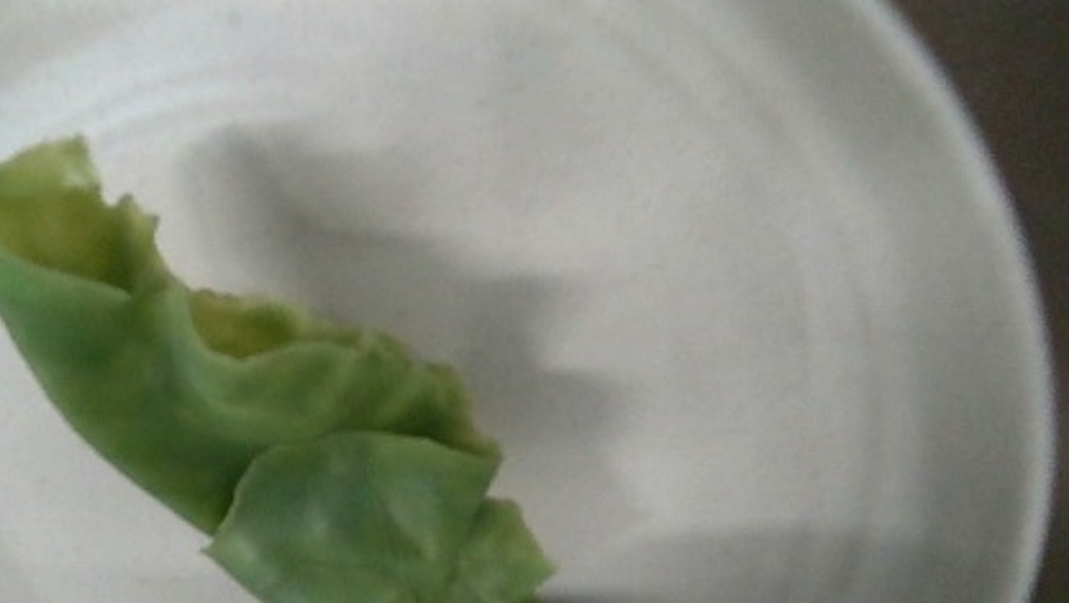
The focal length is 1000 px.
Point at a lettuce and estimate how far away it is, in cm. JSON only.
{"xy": [331, 465], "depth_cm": 12.7}
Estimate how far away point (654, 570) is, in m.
0.153
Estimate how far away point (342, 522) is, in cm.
12.8
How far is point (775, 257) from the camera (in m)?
0.129
